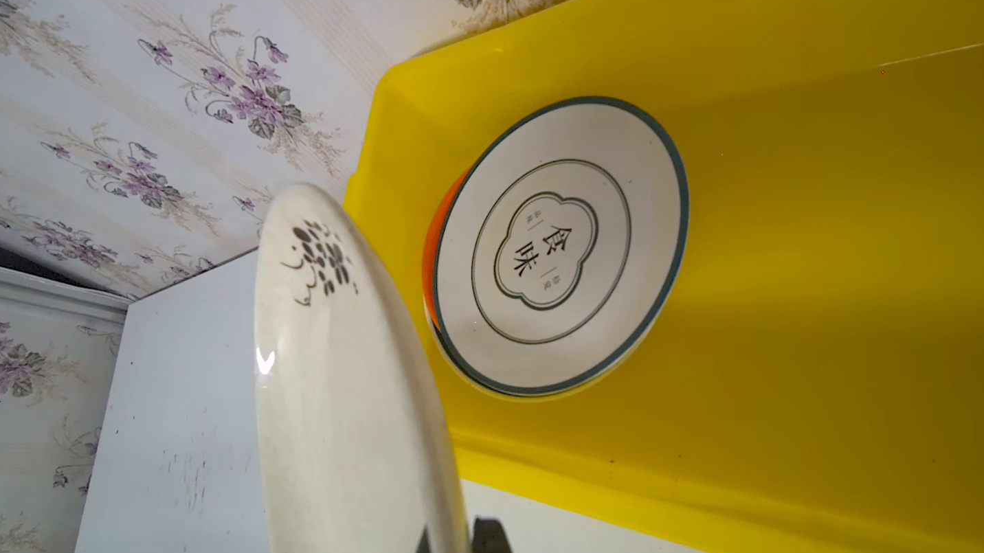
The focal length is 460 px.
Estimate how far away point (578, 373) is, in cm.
24.7
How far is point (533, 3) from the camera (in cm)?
32.5
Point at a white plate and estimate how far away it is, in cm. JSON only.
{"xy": [561, 244], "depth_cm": 29.3}
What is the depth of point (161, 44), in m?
0.369
